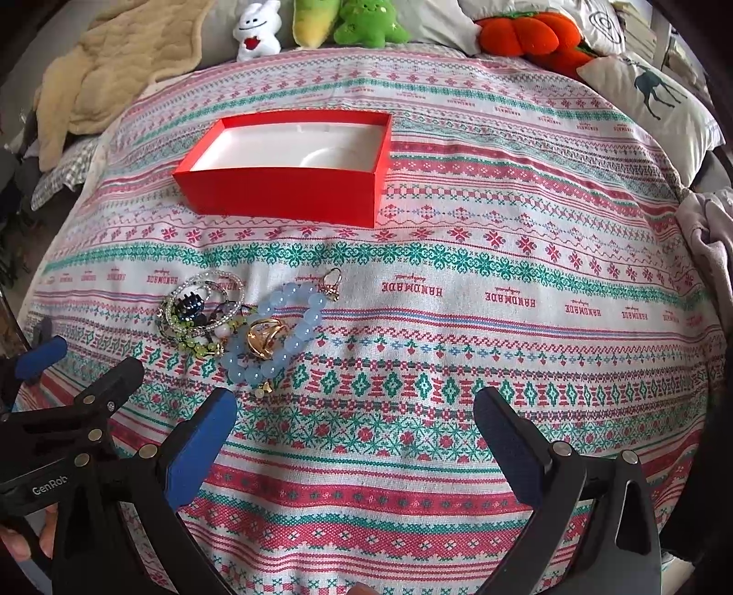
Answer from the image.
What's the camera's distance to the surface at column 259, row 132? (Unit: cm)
Roughly 22.6 cm
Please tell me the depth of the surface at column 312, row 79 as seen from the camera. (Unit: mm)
Roughly 323 mm
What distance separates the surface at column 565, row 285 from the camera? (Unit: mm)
Roughly 182 mm
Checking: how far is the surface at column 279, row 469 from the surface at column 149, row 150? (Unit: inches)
Roughly 18.7 in
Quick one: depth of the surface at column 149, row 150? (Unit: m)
Roughly 0.298 m
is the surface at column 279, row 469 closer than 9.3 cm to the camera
No
